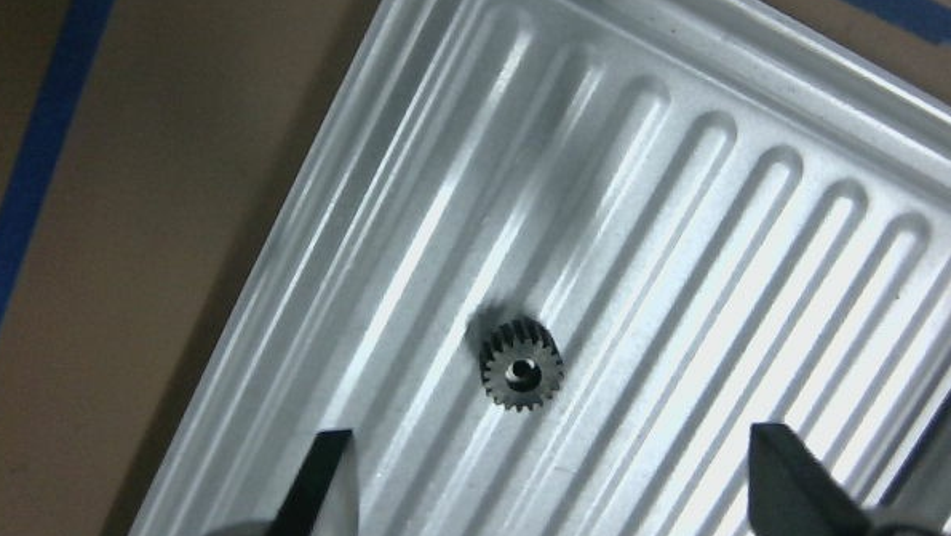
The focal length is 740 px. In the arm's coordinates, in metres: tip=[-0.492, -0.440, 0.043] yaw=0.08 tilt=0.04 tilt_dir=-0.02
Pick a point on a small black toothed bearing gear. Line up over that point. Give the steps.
Small black toothed bearing gear: pixel (520, 360)
Spot straight below the gripper: (536, 396)
Error right in the image ≈ -0.003 m
Error up in the image ≈ 0.007 m
Image right, in the arm's axes = (cos(yaw), sin(yaw)) = (cos(0.08), sin(0.08)) = (0.997, 0.080)
Image up, in the arm's axes = (-sin(yaw), cos(yaw)) = (-0.080, 0.997)
Move = error right × image right + error up × image up = -0.003 × (0.997, 0.080) + 0.007 × (-0.080, 0.997) = (-0.004, 0.007) m
Goal = tip + move = (-0.492, -0.440) + (-0.004, 0.007) = (-0.496, -0.433) m
Length of the move = √((-0.004)² + 0.007²) = 0.008 m
Already lined up (within 0.02 m)? 0.008 < 0.02, so yes
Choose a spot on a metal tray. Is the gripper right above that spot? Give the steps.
Metal tray: pixel (577, 136)
Spot straight below the gripper: (536, 396)
Error right in the image ≈ 0.012 m
Error up in the image ≈ 0.065 m
Image right, in the arm's axes = (cos(yaw), sin(yaw)) = (cos(0.08), sin(0.08)) = (0.997, 0.080)
Image up, in the arm's axes = (-sin(yaw), cos(yaw)) = (-0.080, 0.997)
Move = error right × image right + error up × image up = 0.012 × (0.997, 0.080) + 0.065 × (-0.080, 0.997) = (0.007, 0.066) m
Goal = tip + move = (-0.492, -0.440) + (0.007, 0.066) = (-0.485, -0.374) m
Length of the move = √(0.007² + 0.066²) = 0.066 m
Lined up (within 0.02 m)? 0.066 ≥ 0.02, so no
